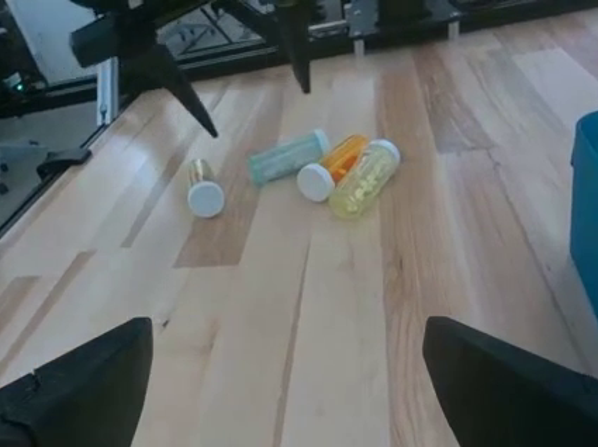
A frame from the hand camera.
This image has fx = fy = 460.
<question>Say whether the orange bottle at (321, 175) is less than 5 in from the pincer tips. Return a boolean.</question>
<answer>False</answer>
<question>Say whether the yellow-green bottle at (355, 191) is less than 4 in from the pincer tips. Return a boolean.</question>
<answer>False</answer>
